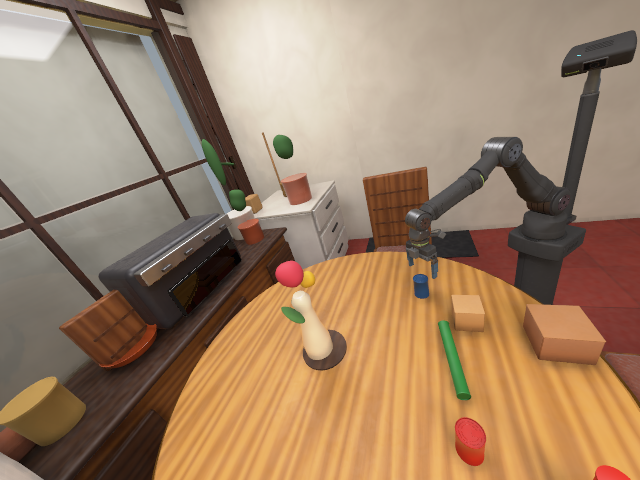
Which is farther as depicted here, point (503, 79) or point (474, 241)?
point (474, 241)

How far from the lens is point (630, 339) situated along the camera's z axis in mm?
1421

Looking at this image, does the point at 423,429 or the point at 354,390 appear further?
the point at 354,390

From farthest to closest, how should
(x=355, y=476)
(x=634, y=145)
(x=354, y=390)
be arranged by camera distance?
(x=634, y=145)
(x=354, y=390)
(x=355, y=476)

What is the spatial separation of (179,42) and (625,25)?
3729mm

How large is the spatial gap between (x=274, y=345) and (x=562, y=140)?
2.928 meters

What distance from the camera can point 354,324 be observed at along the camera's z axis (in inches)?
40.58

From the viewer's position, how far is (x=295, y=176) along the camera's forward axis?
236.7 centimetres

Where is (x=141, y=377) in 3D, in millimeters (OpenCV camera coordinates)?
(-791, 609, 1068)

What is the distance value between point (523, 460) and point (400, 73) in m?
2.686

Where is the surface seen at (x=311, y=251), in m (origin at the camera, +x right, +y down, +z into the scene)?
(-0.084, 0.114, 2.392)

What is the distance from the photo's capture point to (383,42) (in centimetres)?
217.5

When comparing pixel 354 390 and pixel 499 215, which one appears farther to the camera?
pixel 499 215

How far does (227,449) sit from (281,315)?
1.769 feet

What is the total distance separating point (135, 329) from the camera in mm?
1273

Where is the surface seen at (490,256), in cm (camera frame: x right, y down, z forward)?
(165.3, 16.0, 233.7)

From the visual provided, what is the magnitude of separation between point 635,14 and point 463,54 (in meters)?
1.050

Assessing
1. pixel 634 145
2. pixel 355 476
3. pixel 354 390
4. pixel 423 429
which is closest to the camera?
pixel 355 476

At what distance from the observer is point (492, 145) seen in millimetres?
875

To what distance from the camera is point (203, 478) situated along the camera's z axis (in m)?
0.693

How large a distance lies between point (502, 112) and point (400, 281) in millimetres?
2090

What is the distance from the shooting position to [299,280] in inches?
30.48

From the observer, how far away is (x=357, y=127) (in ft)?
8.538
